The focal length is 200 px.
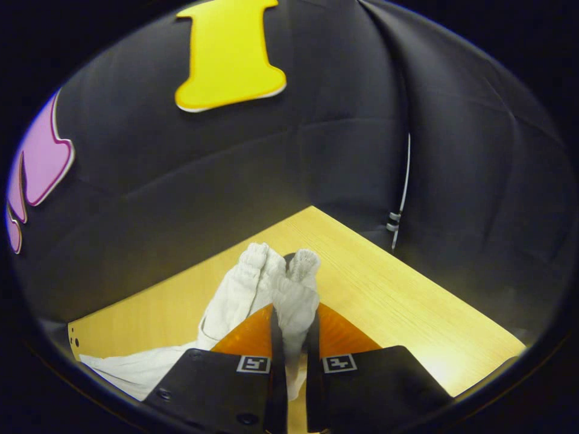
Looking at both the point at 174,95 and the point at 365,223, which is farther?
the point at 365,223

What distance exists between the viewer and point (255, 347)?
0.075 metres

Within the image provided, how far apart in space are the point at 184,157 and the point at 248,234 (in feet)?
0.752

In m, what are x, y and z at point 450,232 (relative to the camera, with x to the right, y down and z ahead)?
(0.411, 0.041, 0.366)

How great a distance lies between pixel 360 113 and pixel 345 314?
42.4cm

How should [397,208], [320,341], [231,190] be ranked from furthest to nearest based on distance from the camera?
[397,208] > [231,190] > [320,341]

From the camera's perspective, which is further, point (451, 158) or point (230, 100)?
point (451, 158)

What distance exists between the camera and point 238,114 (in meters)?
0.242

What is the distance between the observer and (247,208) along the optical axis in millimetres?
363

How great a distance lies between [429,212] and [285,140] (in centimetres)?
39.6

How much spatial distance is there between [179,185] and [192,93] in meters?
0.157

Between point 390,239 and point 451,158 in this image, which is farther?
point 390,239

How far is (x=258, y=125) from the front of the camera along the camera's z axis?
0.885ft

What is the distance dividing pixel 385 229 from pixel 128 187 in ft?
2.119

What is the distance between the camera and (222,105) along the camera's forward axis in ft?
0.717

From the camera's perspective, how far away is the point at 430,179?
1.174ft

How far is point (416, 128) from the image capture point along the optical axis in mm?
323

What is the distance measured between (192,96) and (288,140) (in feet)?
0.611

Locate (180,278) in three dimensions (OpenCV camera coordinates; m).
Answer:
(-0.233, 0.146, 0.345)

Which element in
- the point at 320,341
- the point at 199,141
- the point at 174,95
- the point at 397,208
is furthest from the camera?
the point at 397,208

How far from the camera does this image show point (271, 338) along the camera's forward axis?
0.278ft

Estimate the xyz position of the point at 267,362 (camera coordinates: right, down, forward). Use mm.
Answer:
(-10, 69, 59)

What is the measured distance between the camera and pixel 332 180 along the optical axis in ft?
1.409
